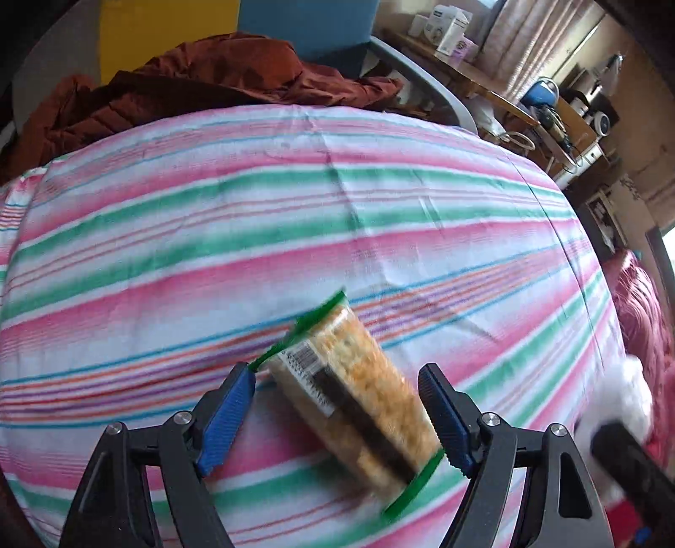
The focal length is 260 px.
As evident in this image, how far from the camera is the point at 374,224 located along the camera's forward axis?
17.2 centimetres

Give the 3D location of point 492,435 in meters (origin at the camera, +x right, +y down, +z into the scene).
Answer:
(0.049, 0.044, 0.062)

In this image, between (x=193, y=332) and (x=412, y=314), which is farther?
(x=412, y=314)

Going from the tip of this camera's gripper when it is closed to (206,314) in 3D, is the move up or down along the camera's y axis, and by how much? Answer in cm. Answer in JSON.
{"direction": "up", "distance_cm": 2.5}

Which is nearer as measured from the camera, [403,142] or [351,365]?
[351,365]

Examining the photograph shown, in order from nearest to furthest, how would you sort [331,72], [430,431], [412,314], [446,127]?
1. [430,431]
2. [412,314]
3. [446,127]
4. [331,72]

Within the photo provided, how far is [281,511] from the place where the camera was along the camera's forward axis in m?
0.094

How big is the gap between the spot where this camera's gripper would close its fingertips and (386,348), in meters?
0.031

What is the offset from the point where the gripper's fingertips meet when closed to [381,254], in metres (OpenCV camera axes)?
(0.029, -0.061, 0.034)

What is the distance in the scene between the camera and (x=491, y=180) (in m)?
0.253

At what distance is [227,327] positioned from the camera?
0.123m

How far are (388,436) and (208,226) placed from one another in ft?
0.494

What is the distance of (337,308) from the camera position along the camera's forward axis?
12.8 centimetres

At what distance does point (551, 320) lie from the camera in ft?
0.651

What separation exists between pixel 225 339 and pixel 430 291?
0.128 meters

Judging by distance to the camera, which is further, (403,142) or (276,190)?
(403,142)

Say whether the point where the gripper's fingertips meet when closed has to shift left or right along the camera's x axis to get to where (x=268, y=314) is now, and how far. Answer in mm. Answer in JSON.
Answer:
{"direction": "left", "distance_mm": 35}

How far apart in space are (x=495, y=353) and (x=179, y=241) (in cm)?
22.6

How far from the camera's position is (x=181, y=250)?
12.9cm

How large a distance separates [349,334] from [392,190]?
12.8 centimetres

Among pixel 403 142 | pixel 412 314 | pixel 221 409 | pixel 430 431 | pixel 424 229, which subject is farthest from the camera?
pixel 403 142

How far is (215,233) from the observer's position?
0.139 m

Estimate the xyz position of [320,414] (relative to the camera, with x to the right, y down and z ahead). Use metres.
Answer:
(-0.007, 0.051, 0.103)

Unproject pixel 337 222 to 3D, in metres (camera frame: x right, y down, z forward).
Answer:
(0.001, -0.047, 0.164)

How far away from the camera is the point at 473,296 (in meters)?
0.175

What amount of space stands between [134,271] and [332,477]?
15.7cm

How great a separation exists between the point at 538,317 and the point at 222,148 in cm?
31.4
